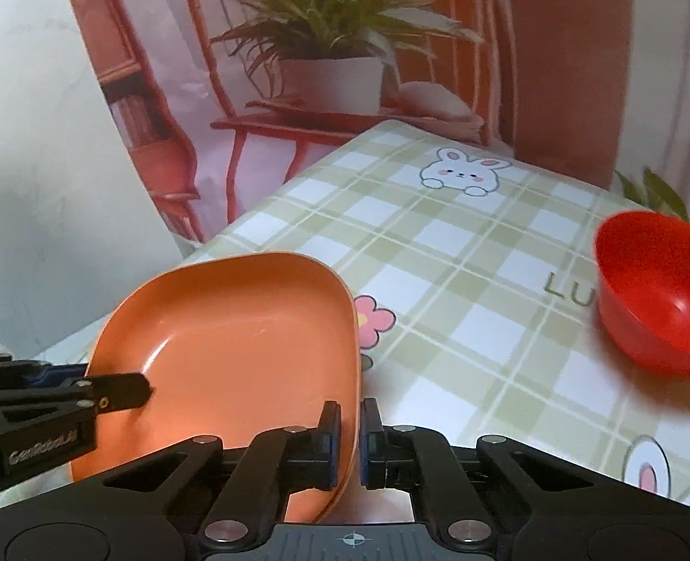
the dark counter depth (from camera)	not found
round red bowl pixel	(675, 300)
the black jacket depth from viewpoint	not found
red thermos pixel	not in the image
